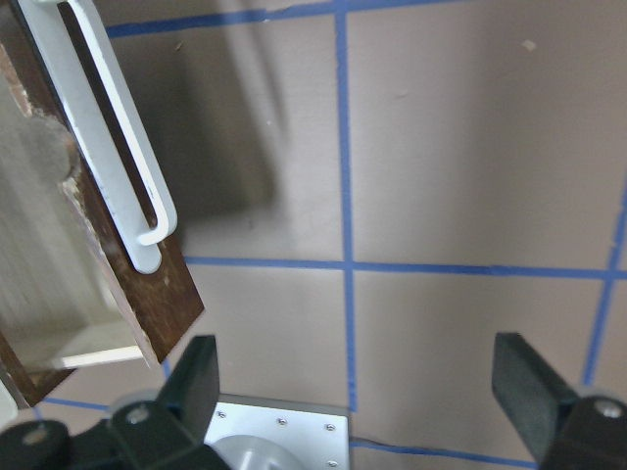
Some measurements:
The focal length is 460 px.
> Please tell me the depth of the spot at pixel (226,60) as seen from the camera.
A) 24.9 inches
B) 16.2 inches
B)
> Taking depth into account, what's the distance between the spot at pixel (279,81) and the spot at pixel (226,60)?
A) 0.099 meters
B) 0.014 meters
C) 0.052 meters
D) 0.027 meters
C)
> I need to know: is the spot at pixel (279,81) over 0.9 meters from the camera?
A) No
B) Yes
A)
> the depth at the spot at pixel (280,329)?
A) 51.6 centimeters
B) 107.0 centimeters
A)
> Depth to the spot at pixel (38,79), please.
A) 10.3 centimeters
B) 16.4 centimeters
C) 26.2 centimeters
C)
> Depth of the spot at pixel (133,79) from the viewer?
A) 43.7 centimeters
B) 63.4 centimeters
A)
